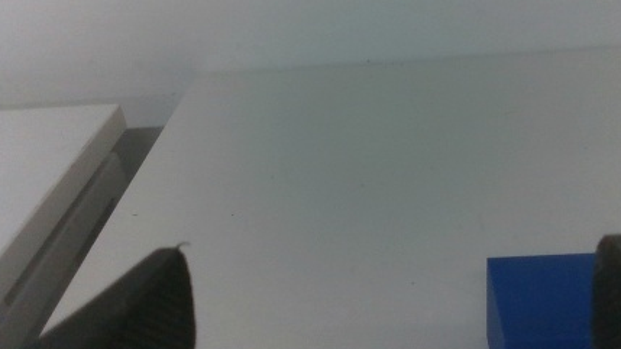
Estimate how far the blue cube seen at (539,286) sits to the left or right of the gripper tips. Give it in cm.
Just about 7.0 centimetres to the right.
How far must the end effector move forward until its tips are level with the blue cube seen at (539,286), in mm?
143 millimetres from the fingertips.
